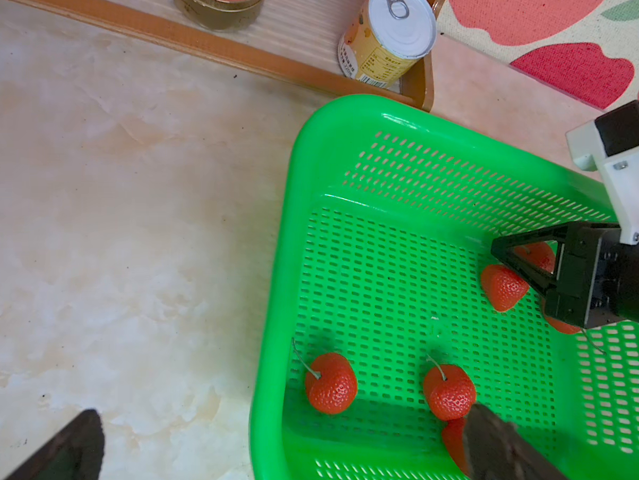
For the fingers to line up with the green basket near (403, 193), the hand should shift 11 cm to the right.
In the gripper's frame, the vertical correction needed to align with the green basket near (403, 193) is 4 cm down.
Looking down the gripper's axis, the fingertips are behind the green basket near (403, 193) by 24 cm.
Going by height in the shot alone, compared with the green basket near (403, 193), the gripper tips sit lower.
